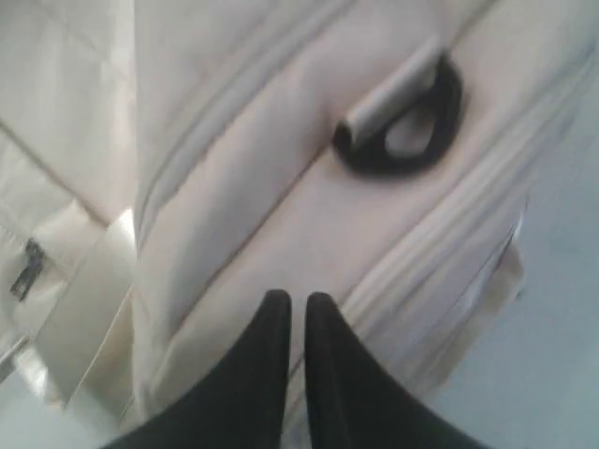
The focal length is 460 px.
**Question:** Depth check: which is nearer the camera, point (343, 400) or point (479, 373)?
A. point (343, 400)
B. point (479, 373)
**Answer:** A.

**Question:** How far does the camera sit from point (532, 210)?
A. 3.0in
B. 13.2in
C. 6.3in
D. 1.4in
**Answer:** B.

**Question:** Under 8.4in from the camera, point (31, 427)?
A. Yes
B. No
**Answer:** B.

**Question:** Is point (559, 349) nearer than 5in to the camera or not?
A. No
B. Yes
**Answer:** A.

